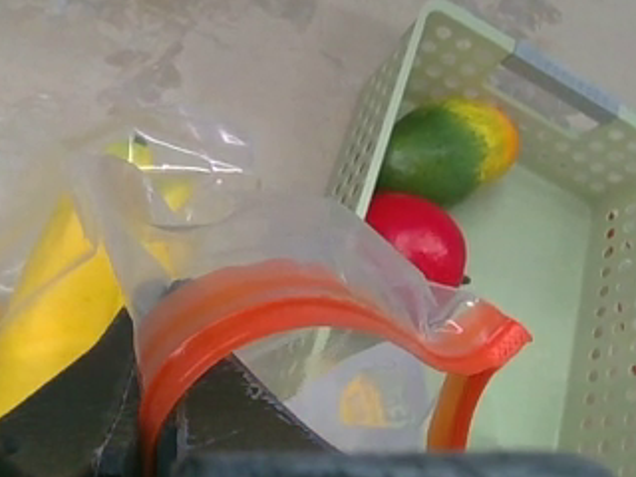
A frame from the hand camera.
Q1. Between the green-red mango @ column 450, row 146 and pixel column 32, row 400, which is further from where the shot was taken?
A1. That's the green-red mango @ column 450, row 146.

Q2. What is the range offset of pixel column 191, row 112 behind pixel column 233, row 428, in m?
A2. 0.379 meters behind.

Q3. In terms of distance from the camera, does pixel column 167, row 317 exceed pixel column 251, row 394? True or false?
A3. True

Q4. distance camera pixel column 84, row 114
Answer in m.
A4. Looks like 0.428 meters.

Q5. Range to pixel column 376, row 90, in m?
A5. The camera is 0.484 meters from pixel column 376, row 90.

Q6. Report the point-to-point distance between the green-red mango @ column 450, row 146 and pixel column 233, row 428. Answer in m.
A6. Approximately 0.400 meters.

